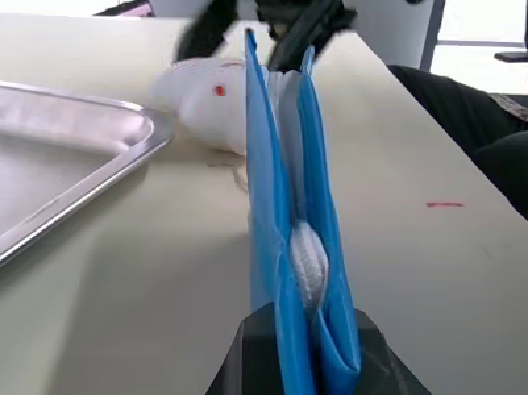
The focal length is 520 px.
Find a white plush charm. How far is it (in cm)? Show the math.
Location: (202, 90)
Endpoints: (198, 59), (198, 138)
Size in pixels = 138 - 59 = 79 px
True size: about 4.3 cm
Depth = focal length * true size / size in pixels = 520 * 4.3 / 79 = 28.3 cm
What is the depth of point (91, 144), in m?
0.313
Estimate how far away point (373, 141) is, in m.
0.343
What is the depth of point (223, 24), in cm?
34.4
